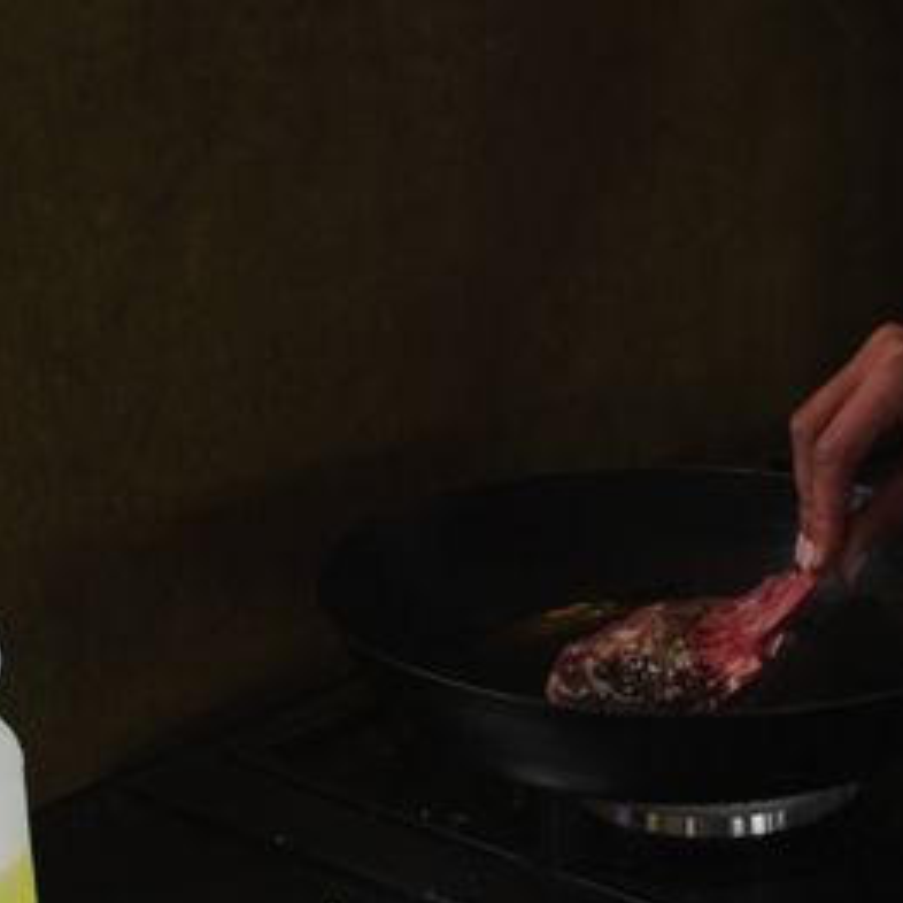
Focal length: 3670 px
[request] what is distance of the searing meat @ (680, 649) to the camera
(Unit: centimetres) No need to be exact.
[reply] Maybe 139 centimetres.
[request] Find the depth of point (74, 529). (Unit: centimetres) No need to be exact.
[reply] 137 centimetres or so.
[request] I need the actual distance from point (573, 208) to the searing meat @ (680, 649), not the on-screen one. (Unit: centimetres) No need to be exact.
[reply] Best guess: 26 centimetres.
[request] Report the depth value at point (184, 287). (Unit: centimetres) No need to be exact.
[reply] That's 139 centimetres.
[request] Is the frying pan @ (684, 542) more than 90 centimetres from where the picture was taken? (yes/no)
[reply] yes
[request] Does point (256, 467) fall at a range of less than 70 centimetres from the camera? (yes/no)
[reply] no
